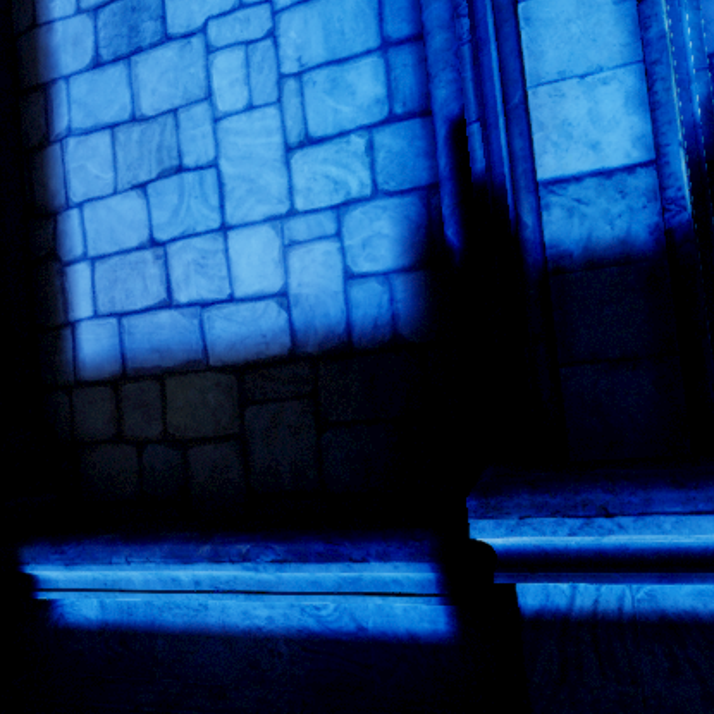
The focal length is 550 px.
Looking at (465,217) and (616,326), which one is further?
(465,217)

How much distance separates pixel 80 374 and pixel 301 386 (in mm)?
1311

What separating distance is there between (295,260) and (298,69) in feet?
2.99

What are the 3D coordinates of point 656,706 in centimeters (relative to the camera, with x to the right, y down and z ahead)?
(88, 103, 158)

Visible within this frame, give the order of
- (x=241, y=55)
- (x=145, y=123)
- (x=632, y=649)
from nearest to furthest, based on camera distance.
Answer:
(x=632, y=649) → (x=241, y=55) → (x=145, y=123)

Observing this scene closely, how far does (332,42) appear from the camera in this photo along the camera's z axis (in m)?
2.60

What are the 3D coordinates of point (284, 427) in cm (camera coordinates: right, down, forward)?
(-34, 34, 264)

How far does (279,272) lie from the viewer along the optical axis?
266 cm

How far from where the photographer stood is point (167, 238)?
2877 mm

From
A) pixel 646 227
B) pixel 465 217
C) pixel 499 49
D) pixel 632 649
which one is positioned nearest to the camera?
pixel 632 649

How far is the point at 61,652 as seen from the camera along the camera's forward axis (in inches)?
111

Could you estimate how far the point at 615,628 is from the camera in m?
1.62

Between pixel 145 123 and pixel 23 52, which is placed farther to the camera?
pixel 23 52

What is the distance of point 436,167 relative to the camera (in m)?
2.43

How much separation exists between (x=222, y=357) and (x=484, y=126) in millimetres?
1599

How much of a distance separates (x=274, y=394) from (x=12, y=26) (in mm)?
2661

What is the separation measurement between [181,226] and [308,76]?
0.96m

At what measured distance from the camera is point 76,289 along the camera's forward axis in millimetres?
3065

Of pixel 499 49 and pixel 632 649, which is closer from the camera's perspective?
pixel 632 649

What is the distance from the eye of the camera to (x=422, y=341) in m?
2.43

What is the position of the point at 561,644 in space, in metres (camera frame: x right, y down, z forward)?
(0.63, 0.89, 1.67)

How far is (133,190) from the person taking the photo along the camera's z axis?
9.66ft

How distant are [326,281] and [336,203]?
362 mm
